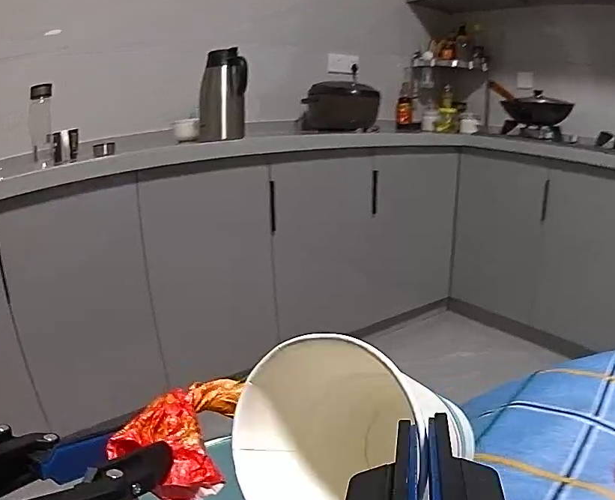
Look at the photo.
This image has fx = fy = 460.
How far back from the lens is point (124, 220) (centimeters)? 112.2 centimeters or so.
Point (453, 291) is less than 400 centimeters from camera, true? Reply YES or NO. YES
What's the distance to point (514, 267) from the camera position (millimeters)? Point (514, 267) sits about 1635 millimeters away.
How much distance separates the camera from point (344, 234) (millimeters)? It's 1537 millimeters away.
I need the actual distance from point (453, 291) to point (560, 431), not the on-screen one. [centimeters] About 167.5 centimeters, straight-line.
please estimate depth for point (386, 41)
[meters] That's 2.118 meters.
